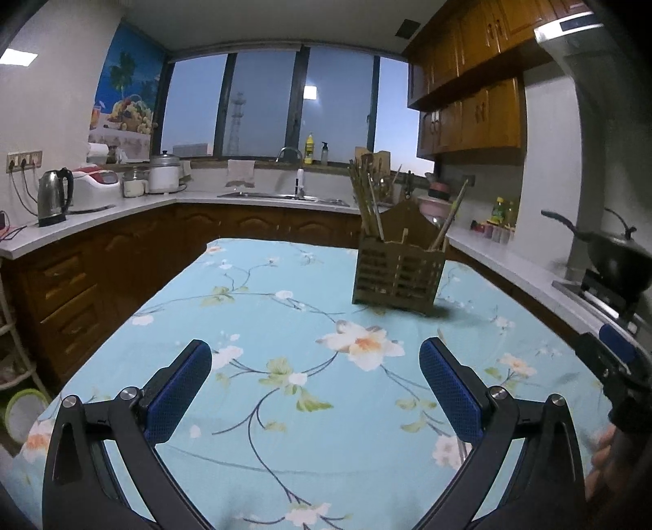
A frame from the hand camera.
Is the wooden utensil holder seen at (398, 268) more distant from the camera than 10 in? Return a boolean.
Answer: true
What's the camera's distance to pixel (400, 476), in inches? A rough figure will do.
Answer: 5
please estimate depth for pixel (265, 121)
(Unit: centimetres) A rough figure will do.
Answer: 187
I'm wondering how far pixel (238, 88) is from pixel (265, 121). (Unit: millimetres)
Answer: 445
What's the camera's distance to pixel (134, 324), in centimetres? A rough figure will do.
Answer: 28
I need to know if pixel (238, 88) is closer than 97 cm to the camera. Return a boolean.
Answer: false
